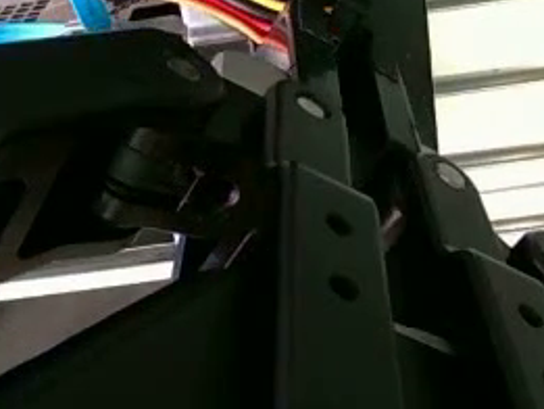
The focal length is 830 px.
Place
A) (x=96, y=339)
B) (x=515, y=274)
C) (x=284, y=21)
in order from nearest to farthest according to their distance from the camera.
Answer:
(x=96, y=339) < (x=515, y=274) < (x=284, y=21)

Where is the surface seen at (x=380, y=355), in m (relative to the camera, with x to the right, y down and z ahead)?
(0.010, 0.014, 0.080)

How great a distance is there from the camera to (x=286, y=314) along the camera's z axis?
0.258 feet

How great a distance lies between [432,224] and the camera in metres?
0.115

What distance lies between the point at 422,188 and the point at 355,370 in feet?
0.165

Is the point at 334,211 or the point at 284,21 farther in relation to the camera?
the point at 284,21

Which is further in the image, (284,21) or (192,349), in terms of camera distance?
(284,21)

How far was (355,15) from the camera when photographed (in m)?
0.155

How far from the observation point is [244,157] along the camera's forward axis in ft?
0.375

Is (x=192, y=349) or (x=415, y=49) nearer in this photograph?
(x=192, y=349)

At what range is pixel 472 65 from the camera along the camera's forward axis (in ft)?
1.187

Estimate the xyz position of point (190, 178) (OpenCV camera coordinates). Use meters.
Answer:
(-0.011, -0.004, 0.114)

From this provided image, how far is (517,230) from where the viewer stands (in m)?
0.411

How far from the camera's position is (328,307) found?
0.082 m

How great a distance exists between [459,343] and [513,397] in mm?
14

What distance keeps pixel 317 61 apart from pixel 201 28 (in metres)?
0.043

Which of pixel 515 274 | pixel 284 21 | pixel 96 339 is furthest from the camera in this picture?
pixel 284 21

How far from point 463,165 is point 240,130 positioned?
0.291m

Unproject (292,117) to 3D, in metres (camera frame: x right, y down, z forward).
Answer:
(0.003, -0.013, 0.119)

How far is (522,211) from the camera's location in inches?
15.94

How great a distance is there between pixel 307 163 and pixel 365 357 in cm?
3.6

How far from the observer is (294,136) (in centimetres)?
11.4
